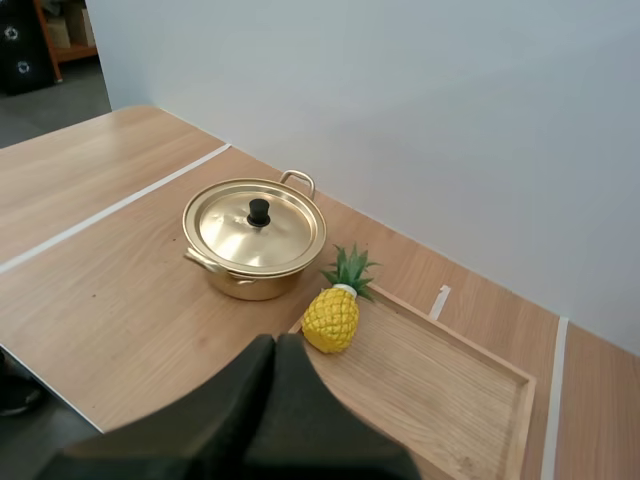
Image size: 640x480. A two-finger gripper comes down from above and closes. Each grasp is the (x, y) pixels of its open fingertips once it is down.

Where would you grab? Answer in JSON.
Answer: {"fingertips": [[299, 300], [369, 336]]}

